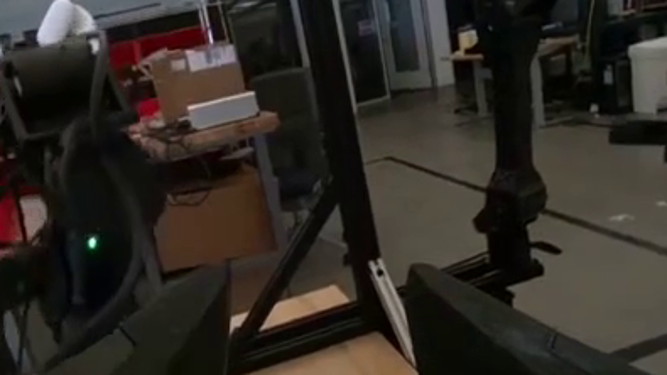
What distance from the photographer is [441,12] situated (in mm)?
5740

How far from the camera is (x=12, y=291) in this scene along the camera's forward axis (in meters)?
0.349

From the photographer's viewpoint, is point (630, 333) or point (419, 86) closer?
point (630, 333)

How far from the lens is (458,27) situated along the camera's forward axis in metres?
5.792

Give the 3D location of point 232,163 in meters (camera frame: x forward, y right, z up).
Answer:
(2.628, -0.497, 0.119)

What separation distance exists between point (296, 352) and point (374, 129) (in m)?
5.208

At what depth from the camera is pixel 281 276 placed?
0.756m

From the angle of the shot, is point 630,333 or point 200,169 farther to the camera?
point 200,169

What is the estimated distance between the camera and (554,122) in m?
5.628

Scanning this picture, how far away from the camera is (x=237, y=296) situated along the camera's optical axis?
7.873 feet

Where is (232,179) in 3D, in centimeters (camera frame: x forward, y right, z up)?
(245.0, -46.4, 3.4)

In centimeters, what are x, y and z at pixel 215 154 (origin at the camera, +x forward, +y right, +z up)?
(259.2, -57.3, 15.8)

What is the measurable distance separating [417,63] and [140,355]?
234.42 inches

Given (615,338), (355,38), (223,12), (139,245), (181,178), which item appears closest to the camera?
(139,245)

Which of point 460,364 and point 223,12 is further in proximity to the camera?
point 223,12

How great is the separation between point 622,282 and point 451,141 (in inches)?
125.73

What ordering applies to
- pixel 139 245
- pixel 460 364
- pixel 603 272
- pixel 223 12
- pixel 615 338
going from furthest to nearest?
pixel 223 12 → pixel 603 272 → pixel 615 338 → pixel 139 245 → pixel 460 364

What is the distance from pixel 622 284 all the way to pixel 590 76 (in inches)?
135.59

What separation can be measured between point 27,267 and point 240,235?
206.5 centimetres

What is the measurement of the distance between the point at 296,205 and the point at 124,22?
2.856m

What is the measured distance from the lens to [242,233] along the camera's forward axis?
7.887 feet

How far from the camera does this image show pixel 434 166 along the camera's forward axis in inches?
190.74

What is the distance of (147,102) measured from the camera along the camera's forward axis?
306.0cm
